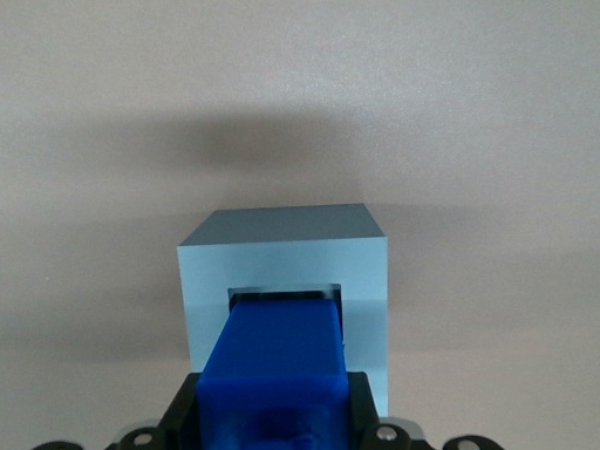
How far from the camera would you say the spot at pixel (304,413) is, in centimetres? 12.9 centimetres
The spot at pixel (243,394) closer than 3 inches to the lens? No
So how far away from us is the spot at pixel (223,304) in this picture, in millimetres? 201 millimetres
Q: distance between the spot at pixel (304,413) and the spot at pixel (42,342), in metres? 0.235 metres
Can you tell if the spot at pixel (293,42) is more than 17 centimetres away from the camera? Yes
